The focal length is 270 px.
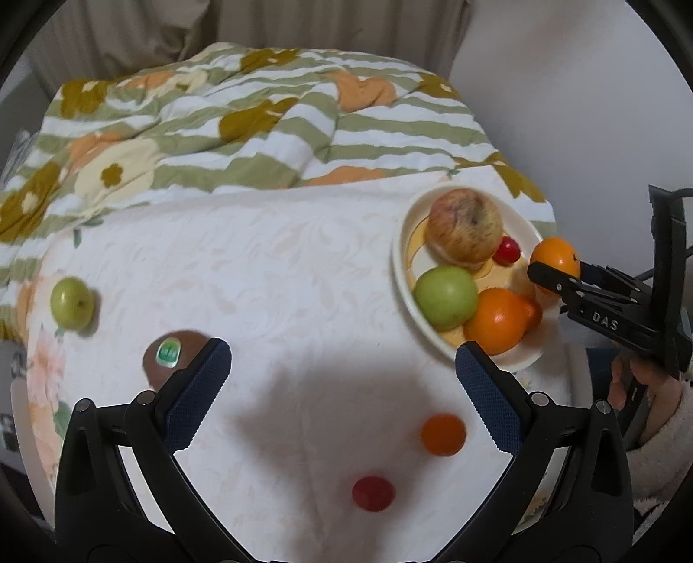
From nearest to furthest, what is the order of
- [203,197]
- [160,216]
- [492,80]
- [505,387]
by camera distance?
[505,387] → [160,216] → [203,197] → [492,80]

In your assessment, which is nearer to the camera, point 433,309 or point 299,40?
point 433,309

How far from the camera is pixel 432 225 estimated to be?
22.1 centimetres

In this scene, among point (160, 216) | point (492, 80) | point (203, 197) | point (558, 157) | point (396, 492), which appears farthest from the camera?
point (492, 80)

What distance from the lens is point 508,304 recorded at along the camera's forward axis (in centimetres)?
18.9

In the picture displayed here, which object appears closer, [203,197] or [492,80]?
[203,197]

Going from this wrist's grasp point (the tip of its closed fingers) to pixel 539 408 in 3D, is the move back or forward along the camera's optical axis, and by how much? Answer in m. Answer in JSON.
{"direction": "back", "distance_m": 0.075}

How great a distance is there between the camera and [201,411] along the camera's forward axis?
7.4 cm

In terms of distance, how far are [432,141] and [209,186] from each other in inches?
21.76

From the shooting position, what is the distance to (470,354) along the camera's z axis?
3.65 inches

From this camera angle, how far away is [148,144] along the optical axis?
0.47m

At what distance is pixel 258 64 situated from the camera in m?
0.73

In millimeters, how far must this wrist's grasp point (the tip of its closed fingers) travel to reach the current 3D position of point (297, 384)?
90

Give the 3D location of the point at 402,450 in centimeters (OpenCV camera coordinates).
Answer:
(4.7, 15.0, 17.4)

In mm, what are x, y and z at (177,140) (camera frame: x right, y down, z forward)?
(-404, -301, 498)

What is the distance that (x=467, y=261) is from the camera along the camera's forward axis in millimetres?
213

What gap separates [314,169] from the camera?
0.52 m

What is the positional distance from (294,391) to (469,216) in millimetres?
199

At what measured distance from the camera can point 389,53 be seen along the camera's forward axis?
3.298 ft

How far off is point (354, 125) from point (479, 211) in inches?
21.35

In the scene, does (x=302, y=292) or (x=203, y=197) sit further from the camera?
(x=203, y=197)

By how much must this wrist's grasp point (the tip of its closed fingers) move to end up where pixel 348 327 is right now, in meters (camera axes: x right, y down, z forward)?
(0.003, 0.016, 0.085)

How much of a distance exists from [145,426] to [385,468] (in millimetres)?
190

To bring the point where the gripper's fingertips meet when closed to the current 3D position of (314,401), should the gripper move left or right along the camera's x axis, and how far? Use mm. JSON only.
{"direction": "left", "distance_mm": 23}

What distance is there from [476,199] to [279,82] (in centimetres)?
76.4

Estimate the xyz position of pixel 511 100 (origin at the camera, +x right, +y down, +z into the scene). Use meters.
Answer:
(0.597, -0.591, 0.682)
